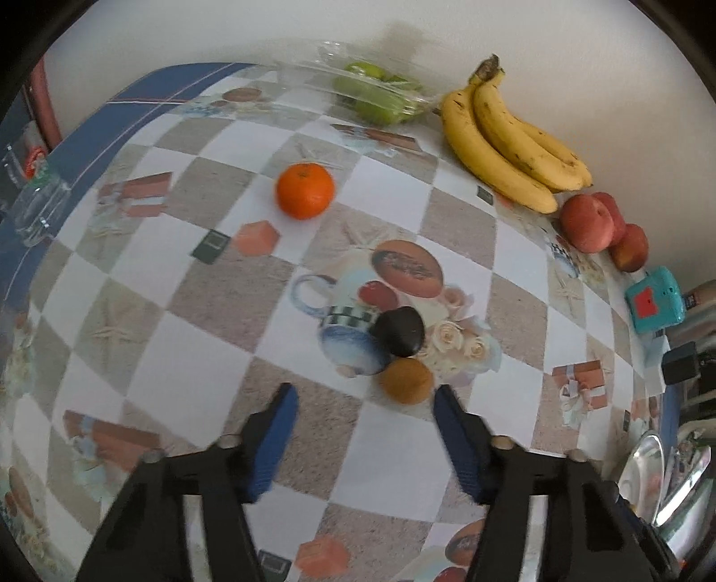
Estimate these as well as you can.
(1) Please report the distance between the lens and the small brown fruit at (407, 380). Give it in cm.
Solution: 13.6
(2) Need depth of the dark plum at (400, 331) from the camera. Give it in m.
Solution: 0.144
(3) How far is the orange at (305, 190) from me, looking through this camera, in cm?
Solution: 15.4
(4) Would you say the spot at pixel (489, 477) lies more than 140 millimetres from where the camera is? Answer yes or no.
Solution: no
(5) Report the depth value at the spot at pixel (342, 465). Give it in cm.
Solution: 13.2
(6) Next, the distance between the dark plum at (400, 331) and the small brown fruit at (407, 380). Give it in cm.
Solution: 2.6
